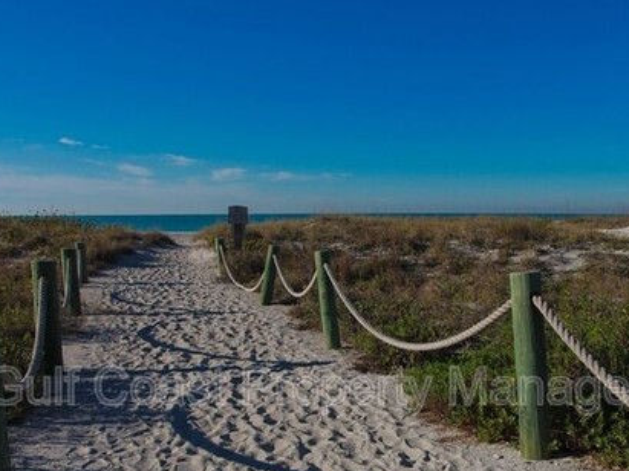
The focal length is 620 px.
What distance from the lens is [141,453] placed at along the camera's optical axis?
13.5ft

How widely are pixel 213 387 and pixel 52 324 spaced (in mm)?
1651

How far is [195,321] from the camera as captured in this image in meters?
8.86

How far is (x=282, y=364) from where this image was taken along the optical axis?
639 centimetres

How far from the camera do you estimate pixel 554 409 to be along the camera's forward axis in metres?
3.86

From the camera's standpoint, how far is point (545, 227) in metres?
18.4

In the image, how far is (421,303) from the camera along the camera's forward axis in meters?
8.41

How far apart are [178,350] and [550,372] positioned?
4.41m

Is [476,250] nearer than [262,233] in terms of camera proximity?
Yes

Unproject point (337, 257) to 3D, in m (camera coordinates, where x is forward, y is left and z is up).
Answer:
(13.85, -0.52, -0.50)

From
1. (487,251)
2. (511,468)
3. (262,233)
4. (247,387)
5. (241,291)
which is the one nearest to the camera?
(511,468)

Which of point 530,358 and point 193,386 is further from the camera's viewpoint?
point 193,386

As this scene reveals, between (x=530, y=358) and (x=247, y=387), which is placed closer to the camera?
(x=530, y=358)

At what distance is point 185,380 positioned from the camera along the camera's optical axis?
588 cm

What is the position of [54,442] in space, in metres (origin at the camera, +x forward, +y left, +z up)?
(4.32, 1.75, -1.41)

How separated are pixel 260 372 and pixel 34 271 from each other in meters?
2.49

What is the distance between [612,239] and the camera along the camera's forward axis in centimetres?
1611

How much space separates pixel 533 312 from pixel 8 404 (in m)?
3.56

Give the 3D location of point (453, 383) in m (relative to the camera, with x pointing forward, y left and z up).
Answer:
(4.58, -1.05, -1.11)

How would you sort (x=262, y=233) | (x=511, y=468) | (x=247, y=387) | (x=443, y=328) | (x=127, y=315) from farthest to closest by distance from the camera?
(x=262, y=233) → (x=127, y=315) → (x=443, y=328) → (x=247, y=387) → (x=511, y=468)

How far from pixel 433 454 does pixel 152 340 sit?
15.4ft

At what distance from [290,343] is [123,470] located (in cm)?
364

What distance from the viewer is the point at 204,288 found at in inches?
494
